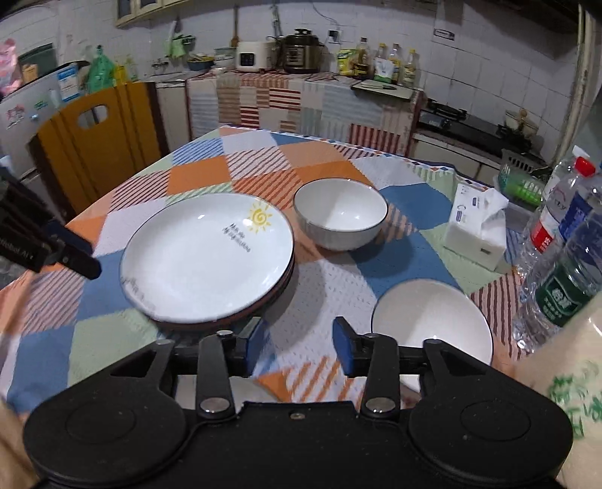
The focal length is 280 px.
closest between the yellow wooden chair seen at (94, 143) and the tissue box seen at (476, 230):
the tissue box
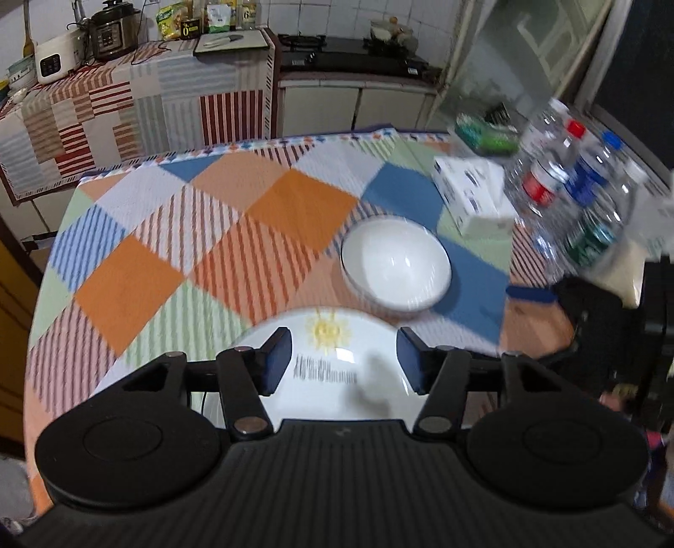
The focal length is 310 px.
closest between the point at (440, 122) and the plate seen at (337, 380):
the plate seen at (337, 380)
